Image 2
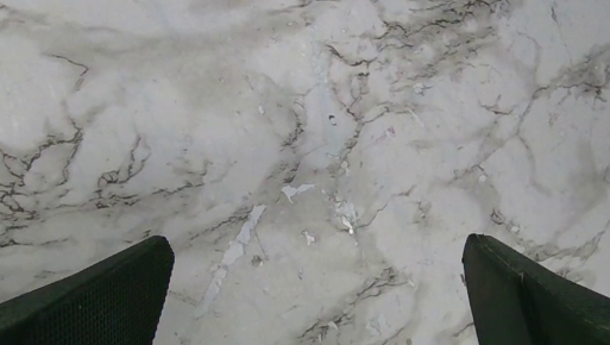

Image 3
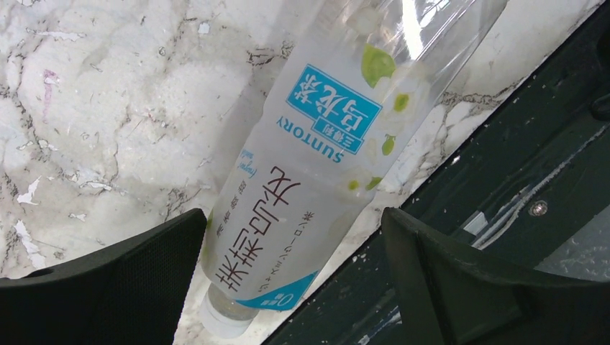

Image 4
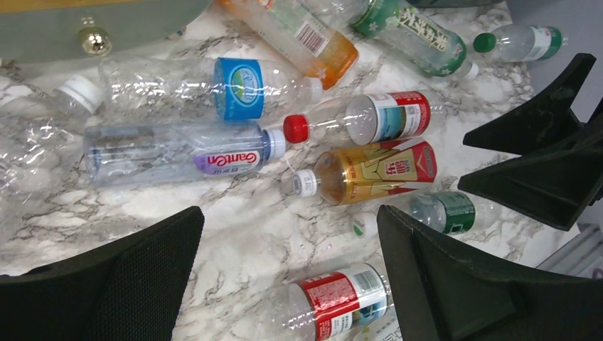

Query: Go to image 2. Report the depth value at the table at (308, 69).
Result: 27cm
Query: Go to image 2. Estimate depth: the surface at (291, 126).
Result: 27cm
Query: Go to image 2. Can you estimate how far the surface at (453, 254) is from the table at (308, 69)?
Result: 14cm
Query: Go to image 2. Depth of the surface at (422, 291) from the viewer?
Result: 30cm
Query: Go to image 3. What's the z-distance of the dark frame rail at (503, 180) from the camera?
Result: 20cm
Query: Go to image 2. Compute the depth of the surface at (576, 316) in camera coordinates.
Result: 8cm
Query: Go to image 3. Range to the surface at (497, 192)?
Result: 21cm
